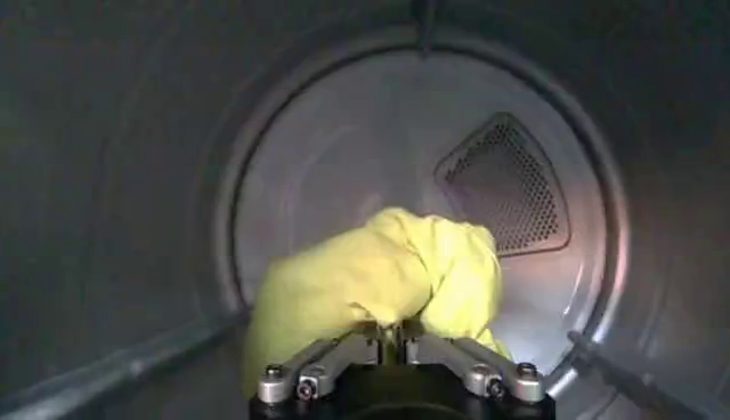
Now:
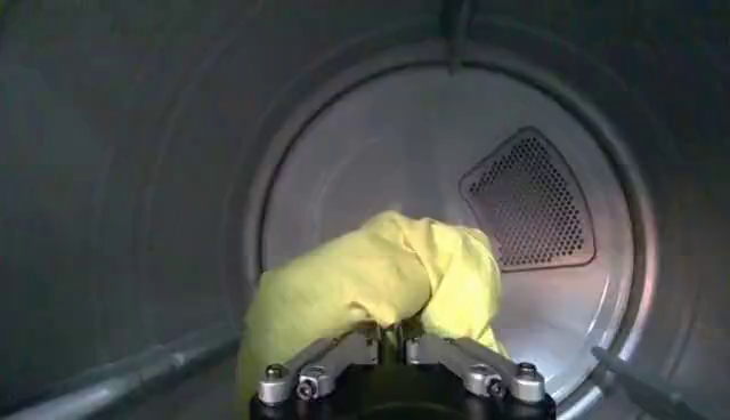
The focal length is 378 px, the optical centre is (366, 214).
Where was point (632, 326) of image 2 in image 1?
[606, 309]
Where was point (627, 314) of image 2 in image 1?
[601, 297]
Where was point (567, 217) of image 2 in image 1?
[542, 202]
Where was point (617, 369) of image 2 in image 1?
[592, 352]
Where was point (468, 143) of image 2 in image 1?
[442, 129]
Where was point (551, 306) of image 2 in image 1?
[527, 292]
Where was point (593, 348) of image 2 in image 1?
[569, 332]
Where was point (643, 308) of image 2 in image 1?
[616, 291]
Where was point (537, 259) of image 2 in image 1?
[514, 245]
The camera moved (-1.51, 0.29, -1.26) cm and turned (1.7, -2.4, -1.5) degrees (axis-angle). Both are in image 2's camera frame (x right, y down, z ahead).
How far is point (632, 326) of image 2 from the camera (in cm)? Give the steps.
Same point in image 1: (606, 309)
Lens distortion: small
With the camera's turn undone = (606, 309) rotated by (-1.7, 2.4, 1.5) degrees = (628, 331)
Shift in y = 331 - 326 = 5 px, too small to triangulate
Depth: about 53.7 cm
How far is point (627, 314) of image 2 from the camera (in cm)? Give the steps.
Same point in image 1: (601, 297)
Lens distortion: small
With the camera's turn undone = (601, 297) rotated by (-1.7, 2.4, 1.5) degrees = (623, 318)
Shift in x = 623 - 627 = -4 px, too small to triangulate
Depth: about 54.6 cm
